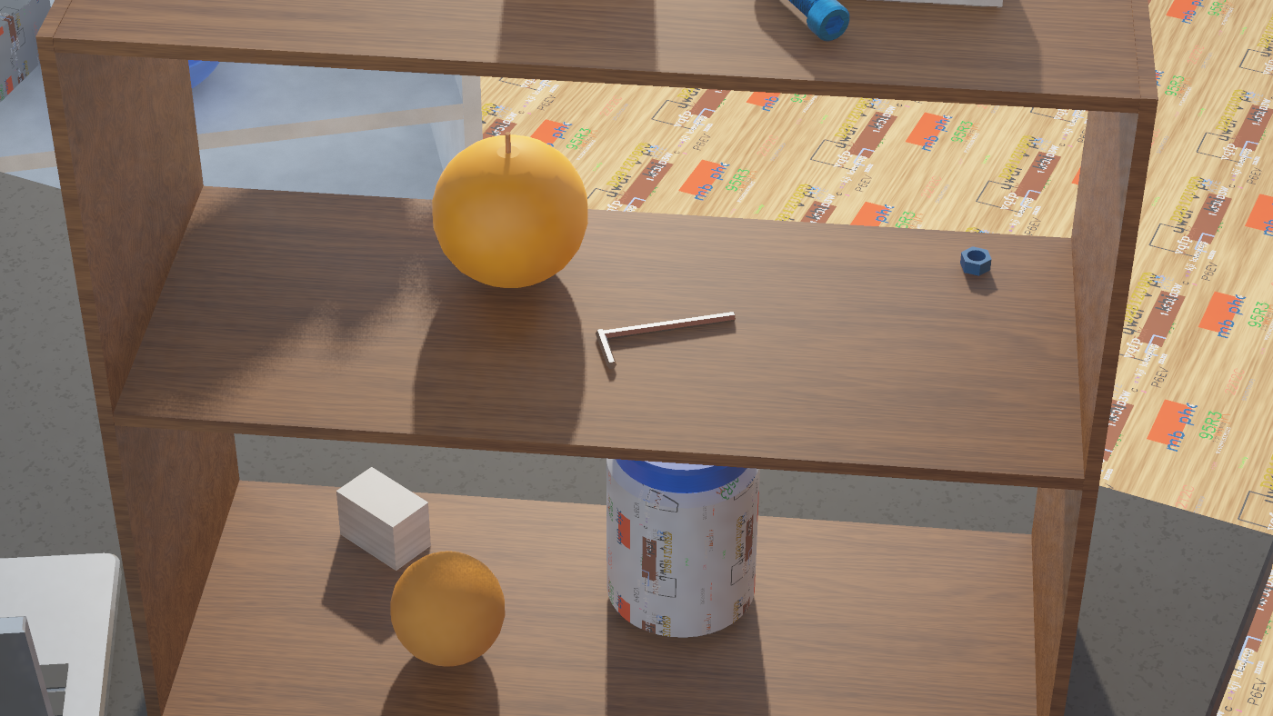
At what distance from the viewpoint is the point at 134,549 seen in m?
1.20

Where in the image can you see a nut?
[976,261]

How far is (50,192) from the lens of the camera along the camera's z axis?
1.63 meters

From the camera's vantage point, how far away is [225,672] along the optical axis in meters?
1.29

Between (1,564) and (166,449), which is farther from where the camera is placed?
(1,564)

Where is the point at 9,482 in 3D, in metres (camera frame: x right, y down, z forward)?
(-0.340, 0.068, 1.414)

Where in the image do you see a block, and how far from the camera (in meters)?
[384,518], 1.338 meters

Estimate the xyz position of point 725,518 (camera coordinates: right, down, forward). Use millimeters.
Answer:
(43, 78, 1263)

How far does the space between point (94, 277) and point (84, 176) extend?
1.88 inches

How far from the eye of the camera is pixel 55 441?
1.44 metres

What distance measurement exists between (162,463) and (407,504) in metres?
0.15

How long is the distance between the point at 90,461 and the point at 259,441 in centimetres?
9.2

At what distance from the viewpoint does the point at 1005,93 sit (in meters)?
1.00

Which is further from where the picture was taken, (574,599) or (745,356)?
(574,599)

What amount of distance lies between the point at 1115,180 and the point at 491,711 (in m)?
0.42

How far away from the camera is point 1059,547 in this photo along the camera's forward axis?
1210 mm

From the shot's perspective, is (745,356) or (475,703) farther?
(475,703)

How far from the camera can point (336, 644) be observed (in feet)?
4.30

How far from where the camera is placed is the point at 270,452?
4.705 feet
